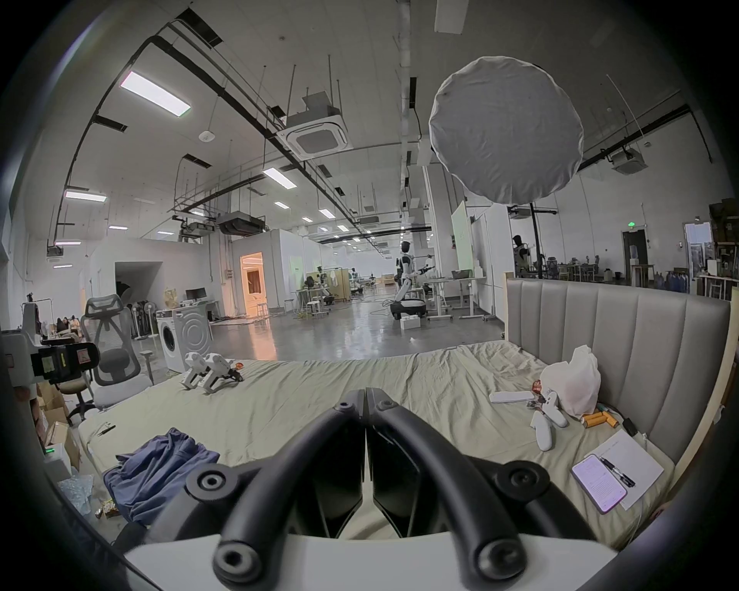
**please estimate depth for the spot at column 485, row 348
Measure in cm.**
103.6 cm.

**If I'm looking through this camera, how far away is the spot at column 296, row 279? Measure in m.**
7.561 m.

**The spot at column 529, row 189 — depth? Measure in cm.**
89.8 cm.

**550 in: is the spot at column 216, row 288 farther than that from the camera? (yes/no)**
No.

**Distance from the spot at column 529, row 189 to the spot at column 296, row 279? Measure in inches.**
296.5 in.

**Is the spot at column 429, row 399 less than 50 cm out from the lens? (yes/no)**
No.

